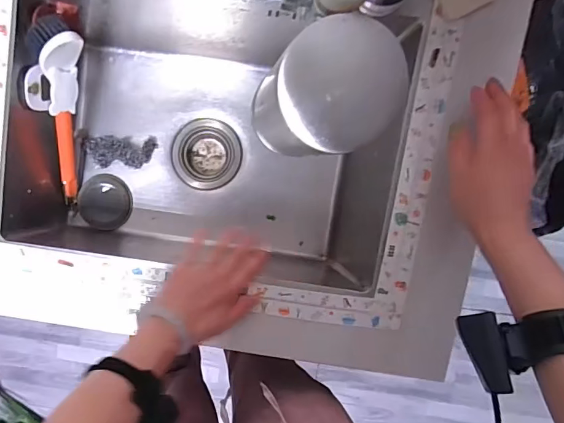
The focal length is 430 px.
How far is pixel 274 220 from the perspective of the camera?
2.299 ft

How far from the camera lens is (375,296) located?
52.7cm

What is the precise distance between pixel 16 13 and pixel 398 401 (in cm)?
131.2

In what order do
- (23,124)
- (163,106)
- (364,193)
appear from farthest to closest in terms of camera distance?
(163,106) > (364,193) > (23,124)

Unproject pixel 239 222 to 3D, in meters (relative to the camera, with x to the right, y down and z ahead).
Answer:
(-0.073, 0.020, 0.704)

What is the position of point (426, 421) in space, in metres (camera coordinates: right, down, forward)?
(0.412, 0.622, 1.296)

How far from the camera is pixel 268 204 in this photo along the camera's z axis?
0.70 metres

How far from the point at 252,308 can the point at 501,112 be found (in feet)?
1.04

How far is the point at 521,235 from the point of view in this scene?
0.44 metres

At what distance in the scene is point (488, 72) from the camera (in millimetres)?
530

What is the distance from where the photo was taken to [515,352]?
39.7cm

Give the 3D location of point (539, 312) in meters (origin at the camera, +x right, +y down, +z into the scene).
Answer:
(0.206, 0.087, 0.391)

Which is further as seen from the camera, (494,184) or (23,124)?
(23,124)

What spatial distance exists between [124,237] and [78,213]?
0.08 meters

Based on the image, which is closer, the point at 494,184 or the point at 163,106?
the point at 494,184

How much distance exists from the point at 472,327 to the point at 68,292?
1.424 ft

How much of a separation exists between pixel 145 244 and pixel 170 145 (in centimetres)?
16.6

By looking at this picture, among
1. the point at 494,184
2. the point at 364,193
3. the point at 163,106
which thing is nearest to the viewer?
the point at 494,184

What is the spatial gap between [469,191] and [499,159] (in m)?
0.04

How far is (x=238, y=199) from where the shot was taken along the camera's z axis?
0.70m

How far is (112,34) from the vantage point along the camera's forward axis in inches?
26.18

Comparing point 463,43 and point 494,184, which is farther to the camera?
point 463,43

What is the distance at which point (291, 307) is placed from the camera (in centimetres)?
51.5
